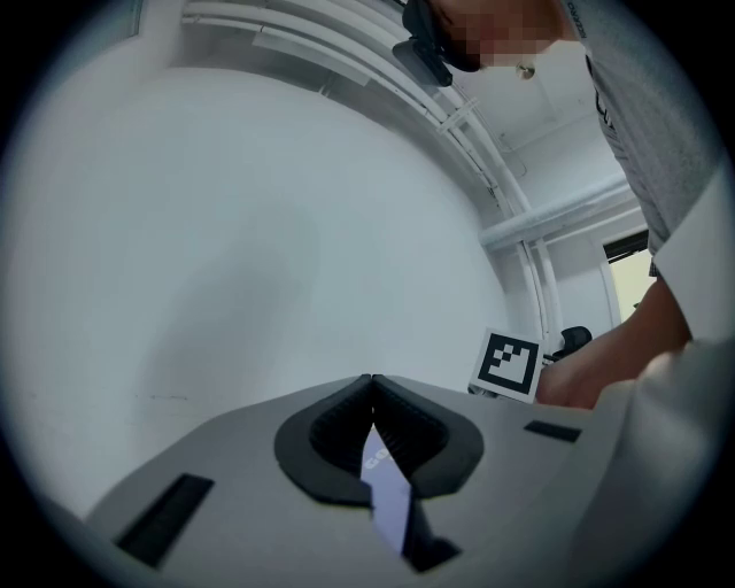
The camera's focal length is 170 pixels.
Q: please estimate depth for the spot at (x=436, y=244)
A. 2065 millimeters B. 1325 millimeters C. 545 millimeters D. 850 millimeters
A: D
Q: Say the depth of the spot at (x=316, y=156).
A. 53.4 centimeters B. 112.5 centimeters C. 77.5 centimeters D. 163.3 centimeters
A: A
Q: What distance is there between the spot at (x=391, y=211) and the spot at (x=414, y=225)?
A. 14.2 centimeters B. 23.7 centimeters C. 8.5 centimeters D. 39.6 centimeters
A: A
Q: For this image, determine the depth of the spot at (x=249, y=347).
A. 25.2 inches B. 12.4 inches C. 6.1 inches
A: B
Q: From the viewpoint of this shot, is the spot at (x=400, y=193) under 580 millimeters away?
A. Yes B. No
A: B
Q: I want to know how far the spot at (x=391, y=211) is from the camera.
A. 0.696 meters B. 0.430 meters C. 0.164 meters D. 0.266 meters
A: A
